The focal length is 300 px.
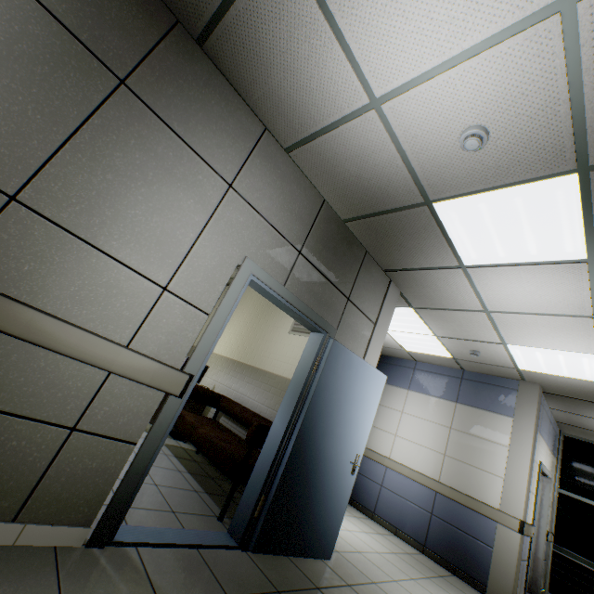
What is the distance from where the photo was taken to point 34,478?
168cm

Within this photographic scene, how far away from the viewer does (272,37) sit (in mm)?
1974

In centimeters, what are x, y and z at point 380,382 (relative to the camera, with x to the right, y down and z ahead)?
(103, 106, 367)

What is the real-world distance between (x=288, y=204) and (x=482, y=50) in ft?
5.65

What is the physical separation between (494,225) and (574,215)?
52 centimetres

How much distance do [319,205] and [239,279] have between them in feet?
4.22

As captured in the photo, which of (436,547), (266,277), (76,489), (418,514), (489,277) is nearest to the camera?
(76,489)

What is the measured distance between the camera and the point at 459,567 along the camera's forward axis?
15.2 feet

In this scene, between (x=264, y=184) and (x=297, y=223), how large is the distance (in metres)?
0.49

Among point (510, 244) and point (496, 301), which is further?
point (496, 301)

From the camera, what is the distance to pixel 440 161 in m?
2.26

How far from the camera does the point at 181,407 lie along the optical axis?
2.21 meters

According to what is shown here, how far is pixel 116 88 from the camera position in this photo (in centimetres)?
190

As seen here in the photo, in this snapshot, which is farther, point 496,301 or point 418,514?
point 418,514

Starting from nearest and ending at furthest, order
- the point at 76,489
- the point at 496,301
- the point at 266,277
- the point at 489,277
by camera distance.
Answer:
the point at 76,489 < the point at 266,277 < the point at 489,277 < the point at 496,301

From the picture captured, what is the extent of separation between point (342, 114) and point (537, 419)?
231 inches

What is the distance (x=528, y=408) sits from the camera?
5.09 m

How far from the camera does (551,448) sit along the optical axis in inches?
250

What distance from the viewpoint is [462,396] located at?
19.2 feet

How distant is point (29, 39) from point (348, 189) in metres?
2.38

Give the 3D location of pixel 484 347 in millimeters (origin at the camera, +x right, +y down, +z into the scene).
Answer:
(3018, 812, 4770)

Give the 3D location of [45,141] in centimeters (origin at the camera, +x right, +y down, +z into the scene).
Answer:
(-142, -88, 168)

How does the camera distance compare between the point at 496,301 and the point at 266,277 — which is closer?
the point at 266,277
